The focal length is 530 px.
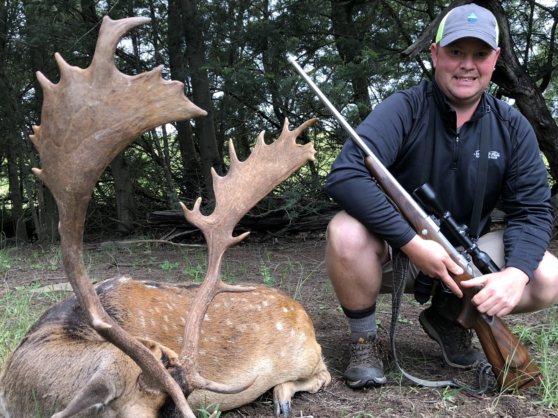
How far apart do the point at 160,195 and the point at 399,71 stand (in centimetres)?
489

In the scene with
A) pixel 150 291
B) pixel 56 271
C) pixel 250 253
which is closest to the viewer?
pixel 150 291

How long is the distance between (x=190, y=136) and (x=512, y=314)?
621 cm

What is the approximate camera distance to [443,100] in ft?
10.2

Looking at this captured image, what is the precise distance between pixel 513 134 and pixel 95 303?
2.49 m

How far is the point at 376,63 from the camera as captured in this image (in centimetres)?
550

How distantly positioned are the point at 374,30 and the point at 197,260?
3472mm

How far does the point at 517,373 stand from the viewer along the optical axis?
9.08 ft

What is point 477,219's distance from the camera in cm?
312

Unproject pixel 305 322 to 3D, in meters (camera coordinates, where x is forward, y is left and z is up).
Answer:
(3.27, -0.16, -0.70)

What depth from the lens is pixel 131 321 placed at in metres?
2.49

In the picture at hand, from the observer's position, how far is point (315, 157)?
774 centimetres

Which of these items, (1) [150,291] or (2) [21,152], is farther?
(2) [21,152]

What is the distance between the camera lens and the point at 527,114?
688 centimetres

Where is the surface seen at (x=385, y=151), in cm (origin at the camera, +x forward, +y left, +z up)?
(306, -60, 32)

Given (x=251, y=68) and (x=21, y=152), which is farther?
(x=21, y=152)

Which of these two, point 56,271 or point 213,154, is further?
point 213,154

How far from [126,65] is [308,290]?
191 inches

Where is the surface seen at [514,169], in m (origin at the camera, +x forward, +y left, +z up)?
(3.13, -1.34, 0.22)

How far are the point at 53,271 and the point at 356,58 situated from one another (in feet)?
12.7

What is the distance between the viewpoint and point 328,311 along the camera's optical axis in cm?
430

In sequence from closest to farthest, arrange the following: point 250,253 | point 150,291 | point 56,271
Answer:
point 150,291 → point 56,271 → point 250,253

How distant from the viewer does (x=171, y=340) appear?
103 inches
